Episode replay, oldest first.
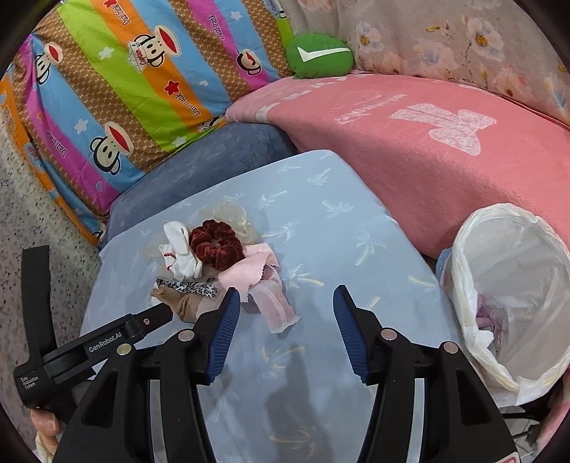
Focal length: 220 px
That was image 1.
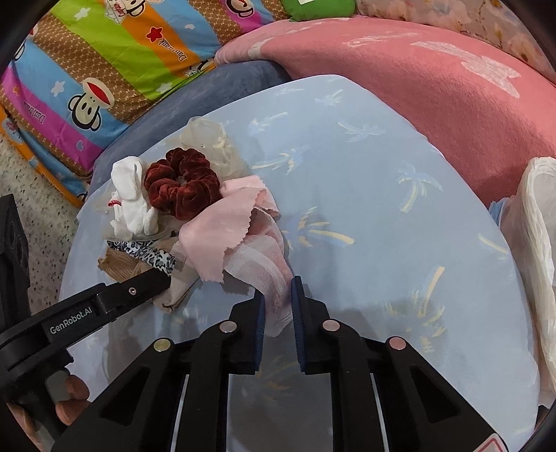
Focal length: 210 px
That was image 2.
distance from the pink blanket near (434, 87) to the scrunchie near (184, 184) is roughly 0.339 m
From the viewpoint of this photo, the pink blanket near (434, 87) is 0.188 m away.
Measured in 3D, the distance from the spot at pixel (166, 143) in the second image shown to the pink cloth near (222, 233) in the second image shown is 0.314 m.
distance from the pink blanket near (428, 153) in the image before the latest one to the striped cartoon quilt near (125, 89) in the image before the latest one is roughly 0.999 m
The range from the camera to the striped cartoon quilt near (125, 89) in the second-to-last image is 0.530 m.
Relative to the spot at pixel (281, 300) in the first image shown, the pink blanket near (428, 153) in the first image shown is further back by 0.070 m.
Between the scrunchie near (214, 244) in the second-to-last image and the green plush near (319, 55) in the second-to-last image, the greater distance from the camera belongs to the green plush.
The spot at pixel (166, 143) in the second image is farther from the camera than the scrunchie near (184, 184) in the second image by 0.174 m.
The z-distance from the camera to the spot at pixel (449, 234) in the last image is 0.113 m.
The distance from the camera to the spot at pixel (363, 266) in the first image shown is 0.241 m.
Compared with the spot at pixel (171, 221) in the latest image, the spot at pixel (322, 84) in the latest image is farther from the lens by 0.114 m.
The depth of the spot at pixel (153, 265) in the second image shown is 0.139 m.
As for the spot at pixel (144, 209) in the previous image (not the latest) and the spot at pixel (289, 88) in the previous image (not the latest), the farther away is the spot at pixel (289, 88) in the previous image (not the latest).
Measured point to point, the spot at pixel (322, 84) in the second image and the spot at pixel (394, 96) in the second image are 0.123 m apart.
